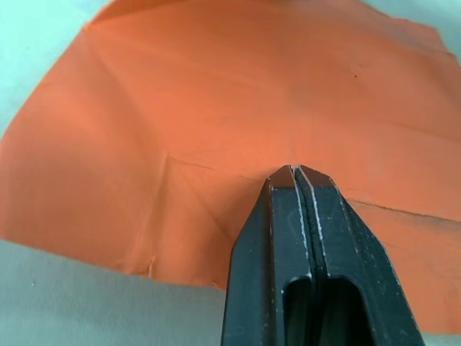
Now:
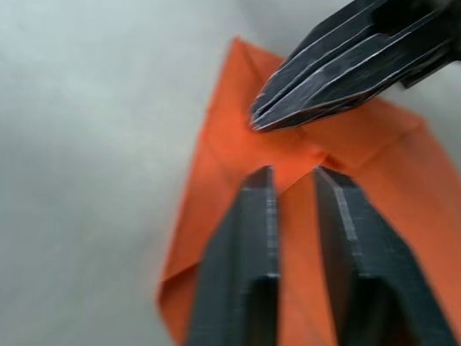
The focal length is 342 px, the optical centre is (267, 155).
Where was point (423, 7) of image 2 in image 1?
out of view
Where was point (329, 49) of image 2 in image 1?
out of view
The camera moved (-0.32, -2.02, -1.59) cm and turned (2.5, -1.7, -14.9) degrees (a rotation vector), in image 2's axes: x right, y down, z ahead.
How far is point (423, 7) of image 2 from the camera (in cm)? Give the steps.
In image 1: out of view, so can't triangulate
Depth ≈ 11.0 cm
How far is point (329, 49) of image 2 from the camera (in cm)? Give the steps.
In image 1: out of view, so can't triangulate
Depth ≈ 11.1 cm
